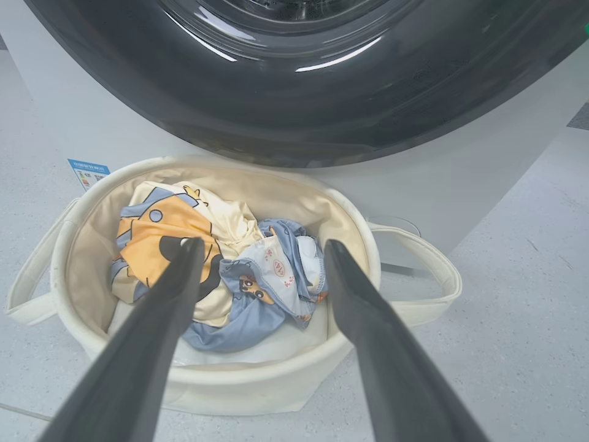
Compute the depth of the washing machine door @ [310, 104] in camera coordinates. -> 11.0 in
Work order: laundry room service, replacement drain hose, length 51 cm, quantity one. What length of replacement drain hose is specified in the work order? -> 51 cm
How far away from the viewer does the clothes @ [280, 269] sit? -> 12.8 in
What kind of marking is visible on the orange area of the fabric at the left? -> A cartoon animal face
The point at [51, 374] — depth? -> 14.7 in
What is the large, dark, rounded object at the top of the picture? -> A washing machine door
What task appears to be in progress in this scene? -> A gripper appears to be handling laundry.
